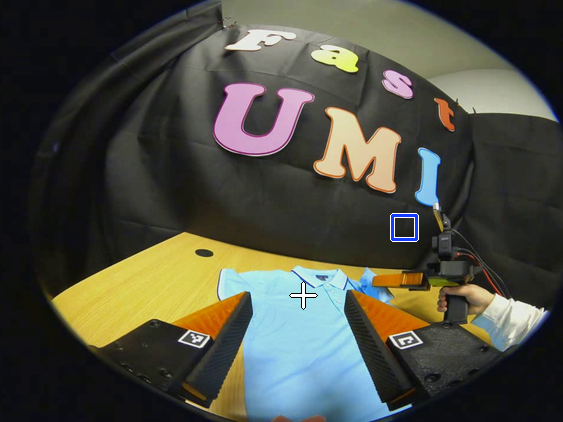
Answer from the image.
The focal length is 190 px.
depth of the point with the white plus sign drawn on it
0.398 metres

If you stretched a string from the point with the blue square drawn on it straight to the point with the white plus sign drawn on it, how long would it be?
0.526 metres

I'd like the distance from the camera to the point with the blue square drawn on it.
0.633 metres

